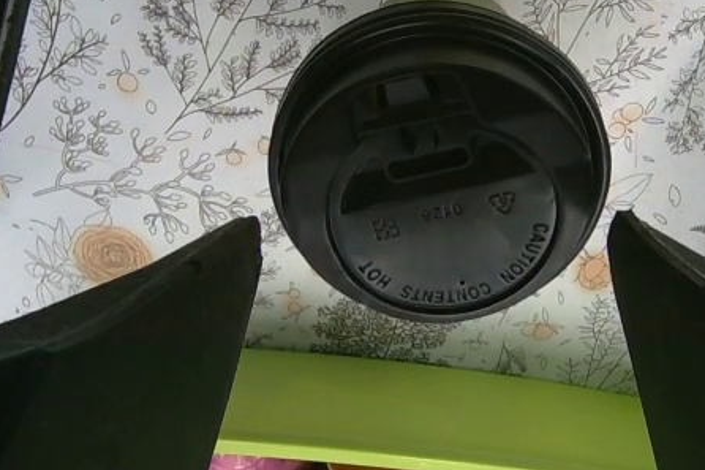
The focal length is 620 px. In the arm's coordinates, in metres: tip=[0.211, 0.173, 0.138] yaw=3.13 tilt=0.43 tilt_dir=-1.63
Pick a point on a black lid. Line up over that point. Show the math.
Black lid: at (437, 162)
Where the gripper would land: (434, 222)
Offset right in the image ~ 0.001 m
Offset up in the image ~ 0.016 m
Image right, in the arm's axes = (cos(yaw), sin(yaw)) = (cos(3.13), sin(3.13)) = (-1.000, 0.012)
Image up, in the arm's axes = (-sin(yaw), cos(yaw)) = (-0.012, -1.000)
Move = offset right * image right + offset up * image up = 0.001 * (-1.000, 0.012) + 0.016 * (-0.012, -1.000) = (-0.001, -0.016) m
Target = tip + move = (0.211, 0.173) + (-0.001, -0.016) = (0.210, 0.157) m
Length of the move = sqrt((-0.001)**2 + (-0.016)**2) = 0.016 m
Lined up already (within 0.02 m)? 0.016 < 0.02, so yes
